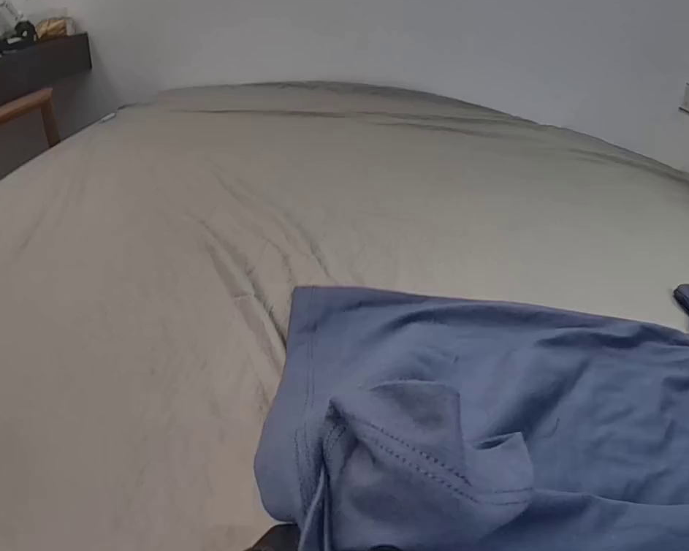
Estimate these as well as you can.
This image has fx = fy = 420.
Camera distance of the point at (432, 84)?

The point at (432, 84) sits about 1147 millimeters away.

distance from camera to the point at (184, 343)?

324 millimeters from the camera.

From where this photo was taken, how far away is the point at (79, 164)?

About 675 millimeters.

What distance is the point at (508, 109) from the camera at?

Roughly 1154 millimeters from the viewpoint.

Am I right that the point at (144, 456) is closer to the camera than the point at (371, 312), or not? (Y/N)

Y

